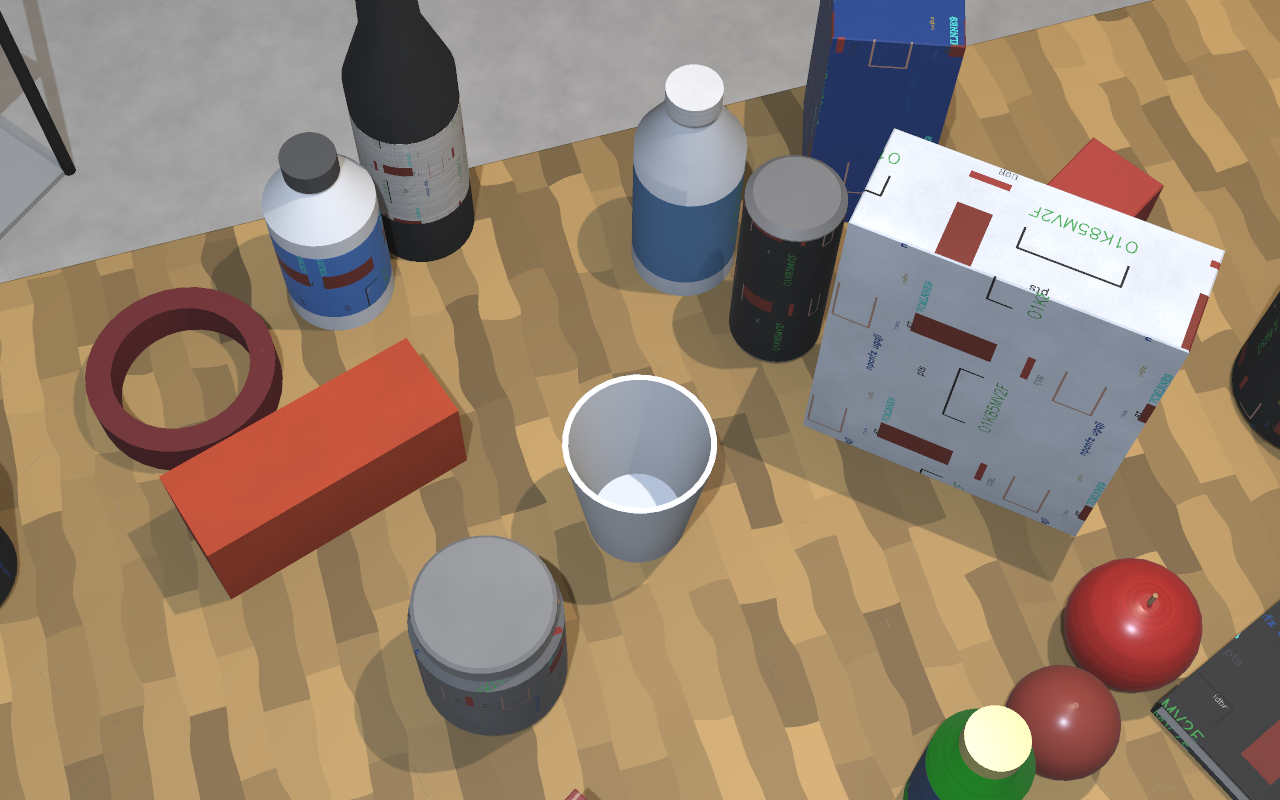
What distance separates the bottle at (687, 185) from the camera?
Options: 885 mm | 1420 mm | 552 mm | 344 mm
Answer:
885 mm
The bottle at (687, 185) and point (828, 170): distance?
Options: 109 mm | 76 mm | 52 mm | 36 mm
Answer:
76 mm
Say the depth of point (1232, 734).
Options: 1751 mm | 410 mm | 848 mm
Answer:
848 mm
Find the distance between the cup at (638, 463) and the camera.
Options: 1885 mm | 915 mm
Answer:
915 mm
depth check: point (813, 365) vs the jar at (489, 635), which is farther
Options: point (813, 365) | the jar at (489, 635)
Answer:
point (813, 365)
